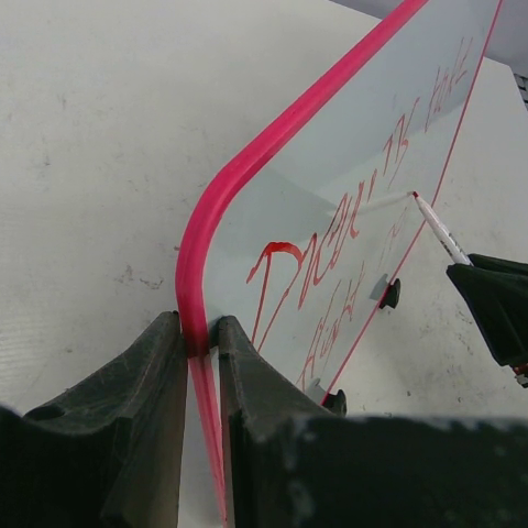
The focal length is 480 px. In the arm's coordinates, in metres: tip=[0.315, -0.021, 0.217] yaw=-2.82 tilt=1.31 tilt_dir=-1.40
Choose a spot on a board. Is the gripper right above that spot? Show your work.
Board: at (305, 226)
Going straight down, the gripper lands at: (59, 396)
Error right in the image ~ 0.040 m
Error up in the image ~ 0.042 m
Image right, in the arm's axes = (cos(yaw), sin(yaw)) = (cos(-2.82), sin(-2.82)) = (-0.949, -0.316)
Image up, in the arm's axes = (-sin(yaw), cos(yaw)) = (0.316, -0.949)
Move = error right * image right + error up * image up = 0.040 * (-0.949, -0.316) + 0.042 * (0.316, -0.949) = (-0.025, -0.052) m
Goal = tip + move = (0.315, -0.021) + (-0.025, -0.052) = (0.290, -0.073) m
Length of the move = sqrt((-0.025)**2 + (-0.052)**2) = 0.058 m
Lined up (within 0.02 m)? 0.058 >= 0.02, so no
